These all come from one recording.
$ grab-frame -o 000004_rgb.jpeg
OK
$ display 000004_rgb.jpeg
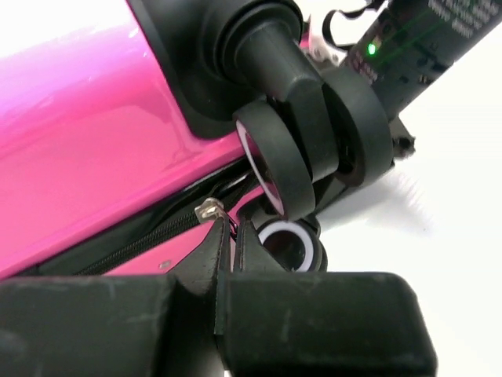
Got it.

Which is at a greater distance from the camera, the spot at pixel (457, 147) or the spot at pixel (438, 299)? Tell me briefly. That would be the spot at pixel (457, 147).
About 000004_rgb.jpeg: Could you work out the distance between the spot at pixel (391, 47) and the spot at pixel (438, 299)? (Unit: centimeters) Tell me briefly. It's about 18.9 centimeters.
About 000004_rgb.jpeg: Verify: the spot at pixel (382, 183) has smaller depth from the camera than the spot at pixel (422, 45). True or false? false
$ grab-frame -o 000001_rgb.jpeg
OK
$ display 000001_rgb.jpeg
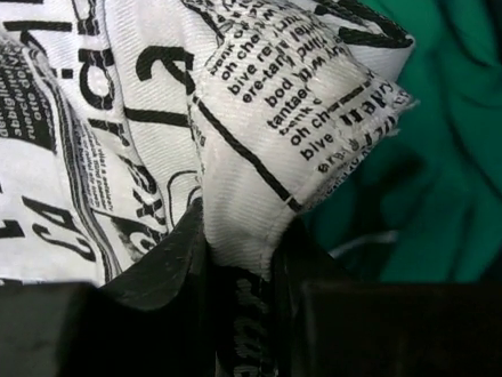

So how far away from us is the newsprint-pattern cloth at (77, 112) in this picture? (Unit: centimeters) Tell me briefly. The camera is 16.4 centimeters from the newsprint-pattern cloth at (77, 112).
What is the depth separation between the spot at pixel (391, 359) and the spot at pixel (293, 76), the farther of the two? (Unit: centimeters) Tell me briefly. Something like 6.6 centimeters.
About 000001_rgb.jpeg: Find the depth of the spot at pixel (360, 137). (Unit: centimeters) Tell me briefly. It's about 9.5 centimeters away.
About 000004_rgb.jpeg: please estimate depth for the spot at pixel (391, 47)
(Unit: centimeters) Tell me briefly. Maybe 18.1 centimeters.
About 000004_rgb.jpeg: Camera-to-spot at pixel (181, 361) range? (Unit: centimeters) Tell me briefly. About 4.6 centimeters.
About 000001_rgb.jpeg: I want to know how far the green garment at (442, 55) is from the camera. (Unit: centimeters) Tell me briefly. Approximately 12.0 centimeters.
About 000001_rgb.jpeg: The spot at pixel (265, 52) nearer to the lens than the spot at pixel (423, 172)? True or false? true
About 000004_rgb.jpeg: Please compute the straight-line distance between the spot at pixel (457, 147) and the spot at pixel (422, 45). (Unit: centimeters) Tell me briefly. 16.0 centimeters or so.
